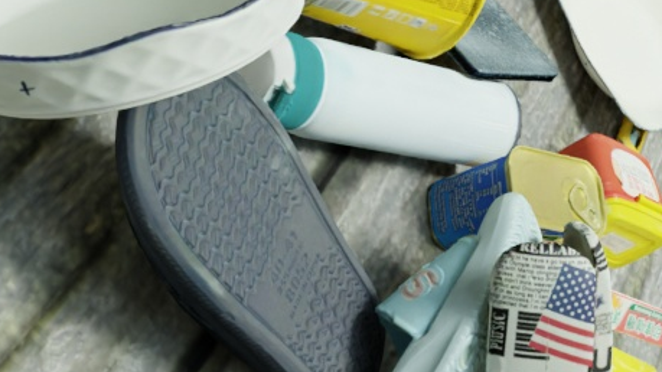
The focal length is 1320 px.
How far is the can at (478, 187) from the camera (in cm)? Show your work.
Edges: (427, 203), (603, 187)
True size parallel to the image plane ≈ 12.5 cm
Size in pixels = √((603 - 427)² + (203 - 187)²) = 177 px
Depth = focal length × true size / size in pixels = 1320 × 12.5 / 177 = 93.2 cm
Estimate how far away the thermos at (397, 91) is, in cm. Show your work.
Edges: (241, 71), (518, 136)
True size parallel to the image plane ≈ 18.9 cm
Size in pixels = √((518 - 241)² + (136 - 71)²) = 285 px
Depth = focal length × true size / size in pixels = 1320 × 18.9 / 285 = 87.5 cm
